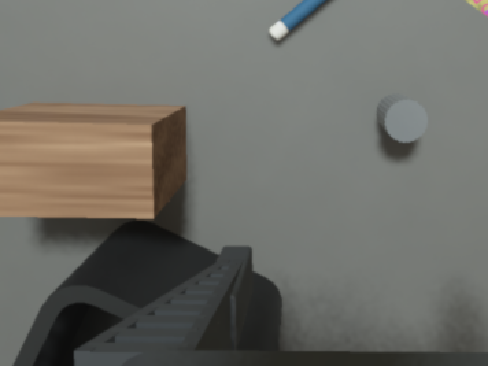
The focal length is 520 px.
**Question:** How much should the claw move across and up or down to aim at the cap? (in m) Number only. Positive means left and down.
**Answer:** (-0.018, -0.037)

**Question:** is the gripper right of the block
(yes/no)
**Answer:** yes

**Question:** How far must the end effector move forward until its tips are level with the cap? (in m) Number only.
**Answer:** 0.095

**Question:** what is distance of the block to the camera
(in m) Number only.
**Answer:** 0.218

